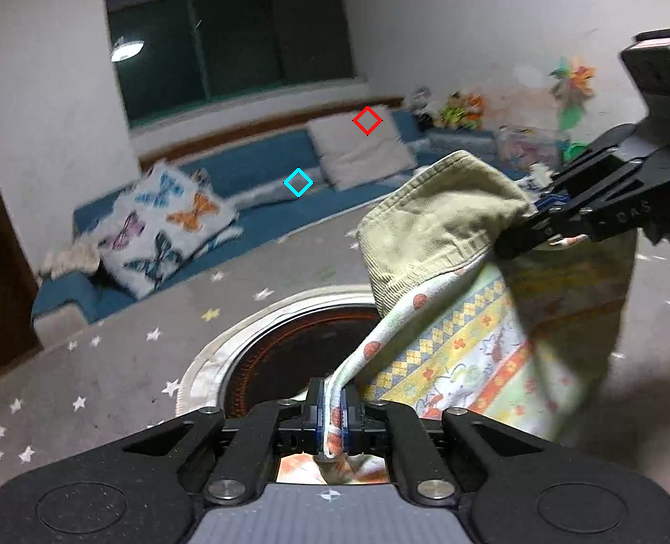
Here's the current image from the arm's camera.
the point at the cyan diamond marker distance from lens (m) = 2.02
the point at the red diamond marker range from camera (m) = 2.06
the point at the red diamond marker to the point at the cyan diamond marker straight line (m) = 0.58
